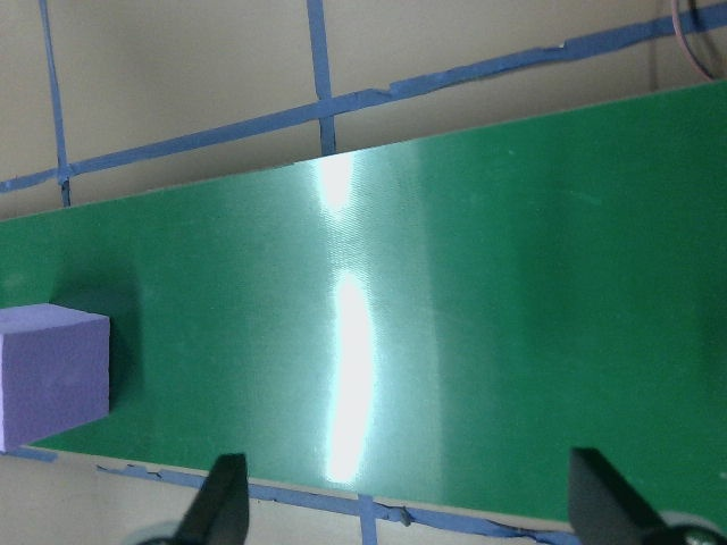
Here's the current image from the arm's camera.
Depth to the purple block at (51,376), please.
Somewhere near 0.279 meters.

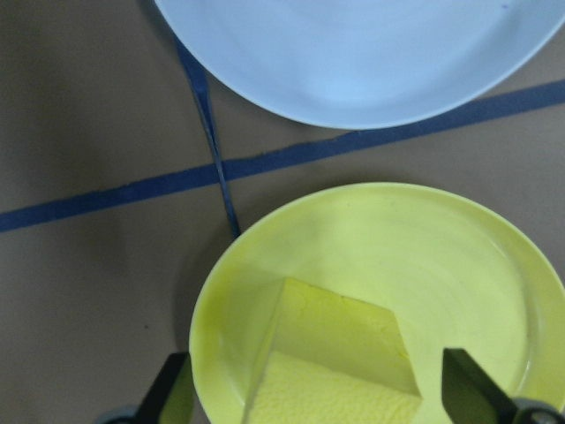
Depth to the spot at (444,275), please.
Somewhere near 0.204 meters.

